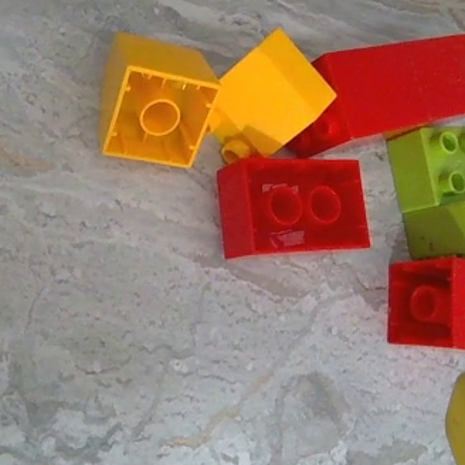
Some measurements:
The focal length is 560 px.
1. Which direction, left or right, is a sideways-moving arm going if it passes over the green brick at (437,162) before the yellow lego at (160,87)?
Left
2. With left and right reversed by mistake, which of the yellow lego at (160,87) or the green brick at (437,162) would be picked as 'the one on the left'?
The green brick
